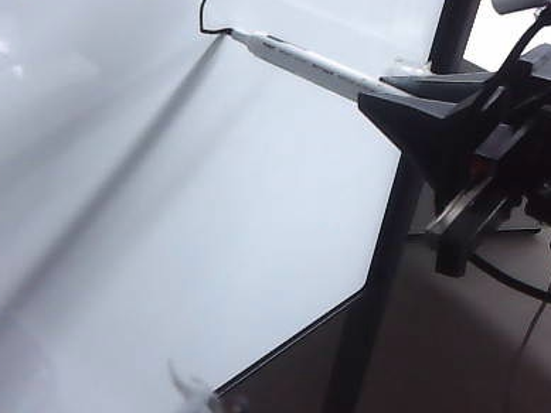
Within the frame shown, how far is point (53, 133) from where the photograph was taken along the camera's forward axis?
1.102ft

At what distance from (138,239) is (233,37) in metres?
0.146

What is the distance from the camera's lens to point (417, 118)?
0.982 feet

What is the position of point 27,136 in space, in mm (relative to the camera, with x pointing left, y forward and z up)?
(125, 327, 36)

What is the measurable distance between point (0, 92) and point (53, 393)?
0.761 ft

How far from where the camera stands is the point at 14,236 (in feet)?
1.164

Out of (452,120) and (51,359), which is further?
(51,359)

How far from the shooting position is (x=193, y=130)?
41.1 centimetres

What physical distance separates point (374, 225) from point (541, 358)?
3.889ft

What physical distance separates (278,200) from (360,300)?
29.9 centimetres

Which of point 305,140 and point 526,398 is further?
point 526,398

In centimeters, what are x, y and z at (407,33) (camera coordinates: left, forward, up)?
(-11.1, 53.3, 14.6)

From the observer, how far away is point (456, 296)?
1815 millimetres

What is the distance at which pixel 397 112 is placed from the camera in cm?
30.7

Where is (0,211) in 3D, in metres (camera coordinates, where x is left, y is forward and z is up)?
(0.143, 0.340, -0.002)

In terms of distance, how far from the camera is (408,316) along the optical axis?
5.688ft

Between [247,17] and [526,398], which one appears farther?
[526,398]

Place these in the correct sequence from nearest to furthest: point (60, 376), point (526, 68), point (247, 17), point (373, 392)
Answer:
point (526, 68), point (247, 17), point (60, 376), point (373, 392)

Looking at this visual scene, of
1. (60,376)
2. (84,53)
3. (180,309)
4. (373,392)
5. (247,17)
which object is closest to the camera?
(84,53)

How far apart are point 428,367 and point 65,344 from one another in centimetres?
131.7

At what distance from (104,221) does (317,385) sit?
0.635 m

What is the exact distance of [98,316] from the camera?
1.447 ft

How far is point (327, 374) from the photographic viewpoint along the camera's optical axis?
3.120ft
